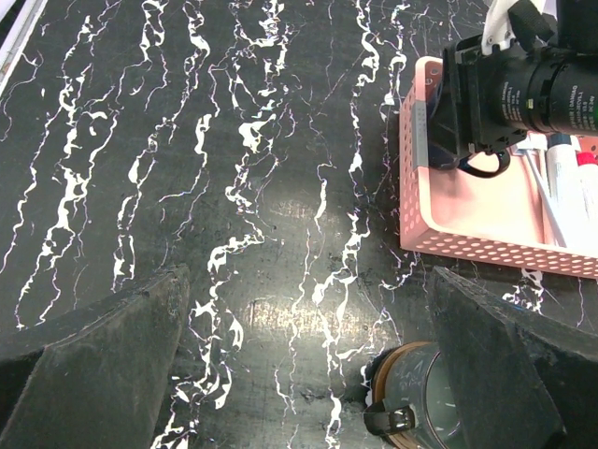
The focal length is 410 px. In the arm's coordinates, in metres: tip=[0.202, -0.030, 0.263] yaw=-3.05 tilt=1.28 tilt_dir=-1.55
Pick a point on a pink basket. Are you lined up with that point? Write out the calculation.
Pink basket: at (473, 219)
Spot straight below the gripper: (252, 348)
Error right in the image ~ 0.250 m
Error up in the image ~ 0.151 m
Image right, in the arm's axes = (cos(yaw), sin(yaw)) = (cos(-3.05), sin(-3.05)) = (-0.996, -0.091)
Image up, in the arm's axes = (-sin(yaw), cos(yaw)) = (0.091, -0.996)
Move = error right * image right + error up * image up = 0.250 * (-0.996, -0.091) + 0.151 * (0.091, -0.996) = (-0.235, -0.173) m
Goal = tip + move = (0.202, -0.030) + (-0.235, -0.173) = (-0.033, -0.203) m
Distance to move = sqrt((-0.235)**2 + (-0.173)**2) = 0.292 m
Lined up (within 0.02 m)? 0.292 >= 0.02, so no
